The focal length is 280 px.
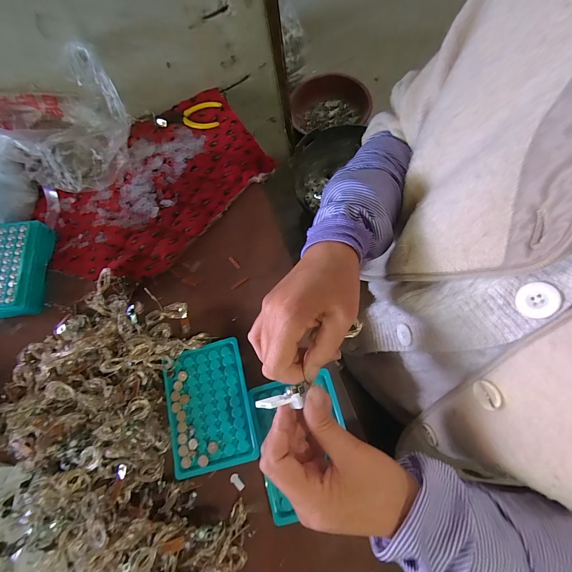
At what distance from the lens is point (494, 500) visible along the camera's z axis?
8.79 inches

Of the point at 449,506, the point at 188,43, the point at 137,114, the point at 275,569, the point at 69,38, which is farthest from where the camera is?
the point at 137,114

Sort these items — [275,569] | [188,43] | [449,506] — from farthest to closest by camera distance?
[188,43] > [275,569] > [449,506]

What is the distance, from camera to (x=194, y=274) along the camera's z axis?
1.266 ft

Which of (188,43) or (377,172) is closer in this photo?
(377,172)

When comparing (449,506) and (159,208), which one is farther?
(159,208)

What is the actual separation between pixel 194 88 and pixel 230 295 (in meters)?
0.37

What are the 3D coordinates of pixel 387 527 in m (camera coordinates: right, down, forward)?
(0.072, 0.170, 0.197)

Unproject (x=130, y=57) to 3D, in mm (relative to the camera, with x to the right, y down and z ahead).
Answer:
(-226, -332, 405)

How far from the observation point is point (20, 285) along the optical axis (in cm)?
38.1

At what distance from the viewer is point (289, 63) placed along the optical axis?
4.461ft

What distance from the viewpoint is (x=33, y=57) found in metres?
0.36

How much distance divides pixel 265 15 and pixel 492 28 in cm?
38.8

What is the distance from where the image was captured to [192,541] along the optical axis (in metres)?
0.27

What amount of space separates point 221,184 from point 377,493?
0.40m

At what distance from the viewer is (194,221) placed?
0.40 metres

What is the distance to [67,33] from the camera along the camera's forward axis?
1.168 ft

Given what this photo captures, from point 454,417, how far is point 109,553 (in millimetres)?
354

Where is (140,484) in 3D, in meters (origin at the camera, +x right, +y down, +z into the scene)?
(-0.154, 0.210, 0.295)

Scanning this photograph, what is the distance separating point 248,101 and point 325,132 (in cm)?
64.2

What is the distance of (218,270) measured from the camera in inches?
15.11

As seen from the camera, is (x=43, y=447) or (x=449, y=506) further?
(x=43, y=447)

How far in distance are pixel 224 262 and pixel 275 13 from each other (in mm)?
965
